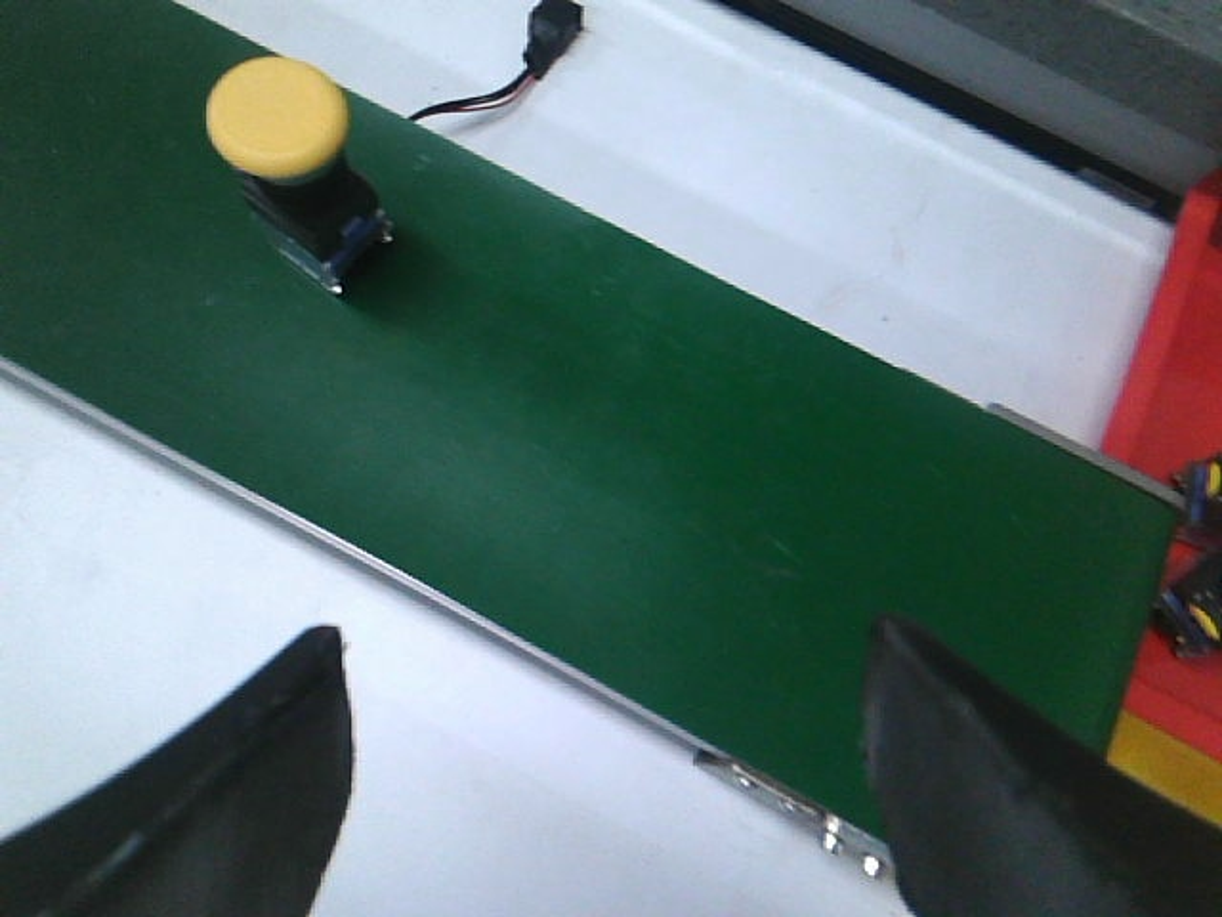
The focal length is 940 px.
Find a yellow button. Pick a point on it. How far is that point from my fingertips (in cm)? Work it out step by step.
Where the fingertips would meet: at (629, 694), depth: about 11.7 cm
Yellow button: at (277, 113), depth: about 26.4 cm
Forward = object depth - fingertip depth = 26.4 - 11.7 = 14.7 cm
Right of the fingertips: about -9.4 cm
Down from the fingertips: about -12.2 cm
Total distance = sqrt(forward^2 + right^2 + down^2) = sqrt(14.7^2 + (-9.4)^2 + (-12.2)^2) = 21.3 cm
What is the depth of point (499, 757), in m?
0.35
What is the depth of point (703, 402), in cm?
32.8
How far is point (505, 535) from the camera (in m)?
0.31
